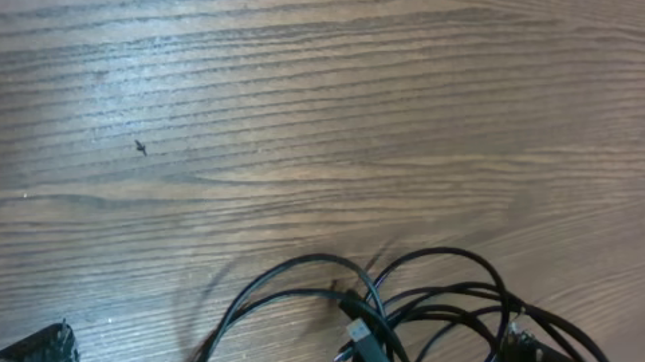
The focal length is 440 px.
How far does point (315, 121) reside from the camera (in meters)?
0.302

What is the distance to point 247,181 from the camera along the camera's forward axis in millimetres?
282

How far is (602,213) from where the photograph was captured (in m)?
0.522

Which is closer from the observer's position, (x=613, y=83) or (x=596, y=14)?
(x=596, y=14)

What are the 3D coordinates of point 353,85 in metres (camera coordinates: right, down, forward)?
(0.021, -0.068, 0.313)

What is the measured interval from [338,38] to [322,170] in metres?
0.091

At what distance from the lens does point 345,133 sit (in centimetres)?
31.7

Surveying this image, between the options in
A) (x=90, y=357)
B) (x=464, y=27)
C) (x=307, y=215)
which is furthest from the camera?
(x=464, y=27)

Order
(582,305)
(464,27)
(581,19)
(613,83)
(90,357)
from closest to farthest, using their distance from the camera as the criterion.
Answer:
(90,357) → (464,27) → (581,19) → (613,83) → (582,305)

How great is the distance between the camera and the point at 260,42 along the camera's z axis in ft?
0.892

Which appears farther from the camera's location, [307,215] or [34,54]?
[307,215]

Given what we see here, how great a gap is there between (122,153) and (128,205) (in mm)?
30

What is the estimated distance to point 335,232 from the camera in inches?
12.86

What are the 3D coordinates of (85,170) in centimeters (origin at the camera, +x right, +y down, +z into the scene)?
(-13.0, -0.6, 23.1)

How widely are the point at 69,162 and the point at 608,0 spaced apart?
50.7 centimetres

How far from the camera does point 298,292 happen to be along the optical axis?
1.034 ft

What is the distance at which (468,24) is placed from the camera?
14.26 inches

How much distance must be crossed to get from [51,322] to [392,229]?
24.6cm

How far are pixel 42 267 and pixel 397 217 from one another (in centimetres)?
25.0

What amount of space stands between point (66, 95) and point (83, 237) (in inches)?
3.07

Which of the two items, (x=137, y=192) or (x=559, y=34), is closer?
(x=137, y=192)

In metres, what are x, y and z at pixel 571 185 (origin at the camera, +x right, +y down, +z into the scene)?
(0.265, 0.005, 0.479)

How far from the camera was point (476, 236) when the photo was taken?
412 millimetres
